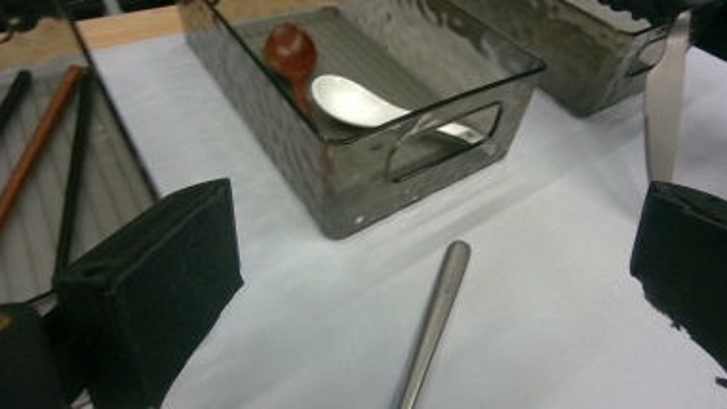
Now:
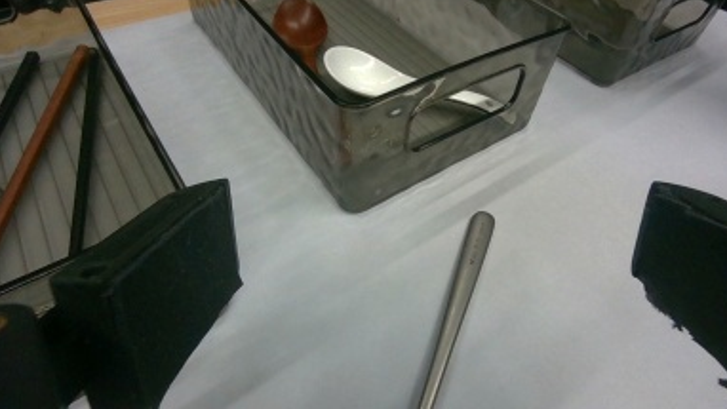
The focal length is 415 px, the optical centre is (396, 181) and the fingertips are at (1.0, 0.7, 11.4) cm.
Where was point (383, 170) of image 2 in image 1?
[364, 199]
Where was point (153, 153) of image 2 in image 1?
[139, 177]
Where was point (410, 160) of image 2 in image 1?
[391, 190]
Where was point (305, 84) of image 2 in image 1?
[291, 116]
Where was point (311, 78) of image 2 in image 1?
[297, 112]
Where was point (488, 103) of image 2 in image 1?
[468, 134]
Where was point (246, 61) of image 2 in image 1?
[236, 88]
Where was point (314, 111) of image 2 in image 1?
[300, 142]
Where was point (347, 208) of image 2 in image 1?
[329, 234]
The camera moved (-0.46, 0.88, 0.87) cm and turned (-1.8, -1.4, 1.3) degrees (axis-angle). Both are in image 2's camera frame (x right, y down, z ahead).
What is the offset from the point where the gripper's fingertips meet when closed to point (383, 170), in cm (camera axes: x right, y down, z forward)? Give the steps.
In image 1: (364, 199)
Lens distortion: small
Corrected for the turn = (364, 199) rotated by (1.8, 1.4, -1.3) degrees = (374, 187)
Shift in y = 187 − 170 = 17 px
Pixels from centre = 187 − 181 = 6 px
Depth = (focal length × move down − pixels from centre × move ahead) ÷ shift = (415 × 0.88 − 6 × 0.87) ÷ 17 = (365.2 − 5.22) ÷ 17 = 359.98 ÷ 17 = 21.2 cm
Right of the camera = (x − centre x) × depth ÷ focal length = (383 − 396) × 21.2 ÷ 415 = -0.7 cm
Down from the camera = (y − centre y) × depth ÷ focal length = (170 − 181) × 21.2 ÷ 415 = -0.6 cm
Offset = (right, down, depth) − fingertips = (-0.7, -0.6, 21.2) − (1.0, 0.7, 11.4) = (-1.7, -1.3, 9.8) cm
Between the fingers? no
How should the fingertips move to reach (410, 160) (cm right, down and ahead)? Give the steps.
In image 1: (391, 190)
Lens distortion: small
Corrected for the turn = (391, 190) rotated by (1.8, 1.4, -1.3) degrees = (401, 177)
Shift in y = 177 − 160 = 17 px
Pixels from centre = 177 − 181 = -4 px
Depth = (focal length × move down − pixels from centre × move ahead) ÷ shift = (415 × 0.88 − (-4) × 0.87) ÷ 17 = (365.2 − (-3.48)) ÷ 17 = 368.68 ÷ 17 = 21.7 cm
Right of the camera = (x − centre x) × depth ÷ focal length = (410 − 396) × 21.7 ÷ 415 = 0.7 cm
Down from the camera = (y − centre y) × depth ÷ focal length = (160 − 181) × 21.7 ÷ 415 = -1.1 cm
Offset = (right, down, depth) − fingertips = (0.7, -1.1, 21.7) − (1.0, 0.7, 11.4) = (-0.3, -1.8, 10.3) cm
Between the fingers? no
